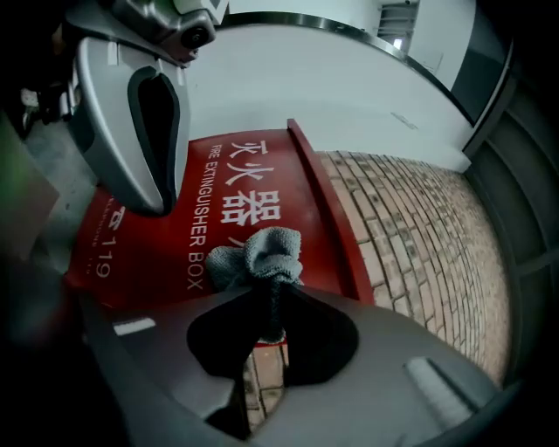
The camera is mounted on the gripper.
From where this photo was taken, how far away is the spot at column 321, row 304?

~2.6 inches.

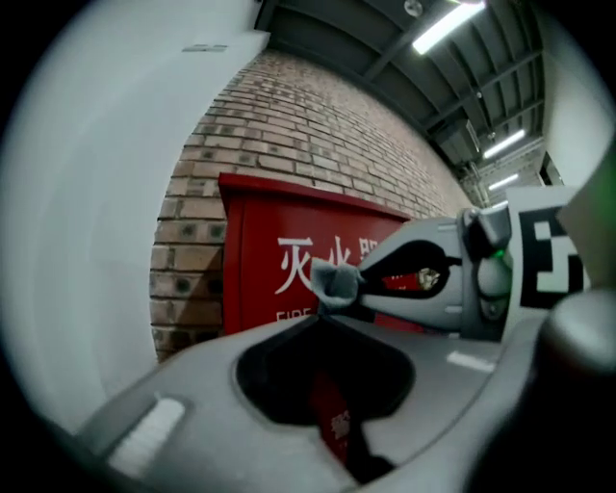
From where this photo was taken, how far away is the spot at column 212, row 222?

~11.9 inches.

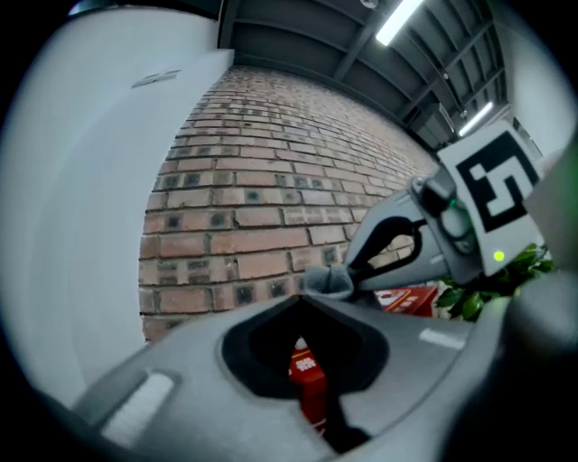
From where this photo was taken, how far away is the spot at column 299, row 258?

~12.9 inches.

